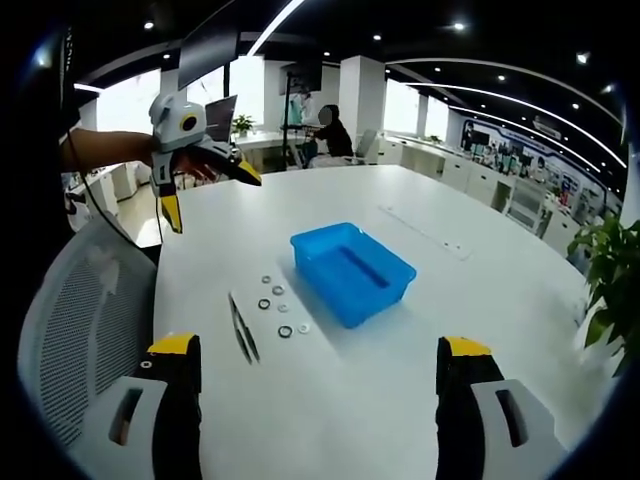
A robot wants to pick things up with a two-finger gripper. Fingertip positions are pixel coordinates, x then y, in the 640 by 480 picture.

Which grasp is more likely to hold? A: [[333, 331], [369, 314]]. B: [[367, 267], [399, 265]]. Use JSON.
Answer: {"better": "B", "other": "finger_hits_object"}

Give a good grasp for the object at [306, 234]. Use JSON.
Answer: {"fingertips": [[296, 282], [327, 270]]}

